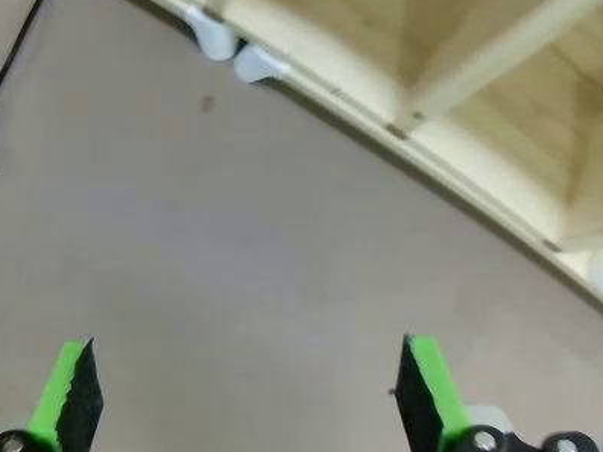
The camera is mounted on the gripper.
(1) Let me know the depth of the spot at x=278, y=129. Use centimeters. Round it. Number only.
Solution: 51
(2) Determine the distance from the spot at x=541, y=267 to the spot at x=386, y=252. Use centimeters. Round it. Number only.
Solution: 19
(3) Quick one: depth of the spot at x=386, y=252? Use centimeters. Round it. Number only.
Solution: 52
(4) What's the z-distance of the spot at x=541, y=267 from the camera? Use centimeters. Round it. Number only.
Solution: 57
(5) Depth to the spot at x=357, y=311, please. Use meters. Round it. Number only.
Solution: 0.50
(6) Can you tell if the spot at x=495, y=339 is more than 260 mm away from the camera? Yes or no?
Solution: yes
